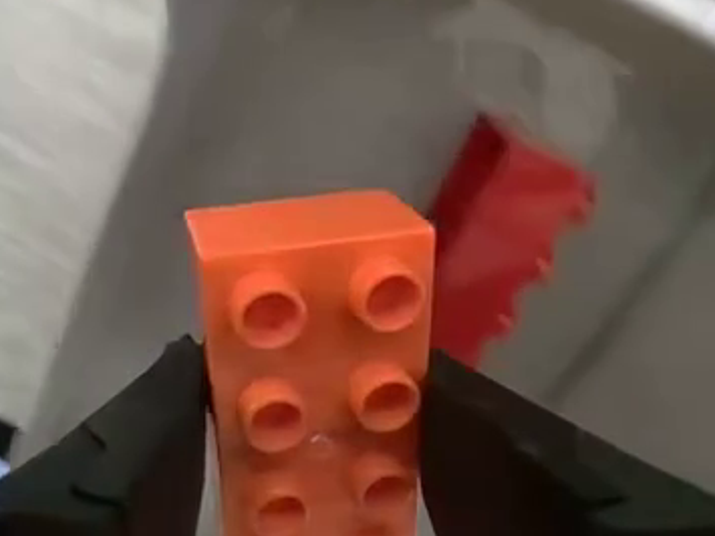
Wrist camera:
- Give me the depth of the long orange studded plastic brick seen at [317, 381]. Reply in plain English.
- In this image, the depth of the long orange studded plastic brick seen at [317, 381] is roughly 92 millimetres.
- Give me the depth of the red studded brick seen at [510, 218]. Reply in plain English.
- In this image, the depth of the red studded brick seen at [510, 218] is roughly 160 millimetres.
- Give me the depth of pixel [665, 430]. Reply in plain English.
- In this image, the depth of pixel [665, 430] is roughly 213 millimetres.
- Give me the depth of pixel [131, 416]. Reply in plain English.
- In this image, the depth of pixel [131, 416] is roughly 72 millimetres.
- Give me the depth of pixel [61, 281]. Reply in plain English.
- In this image, the depth of pixel [61, 281] is roughly 183 millimetres.
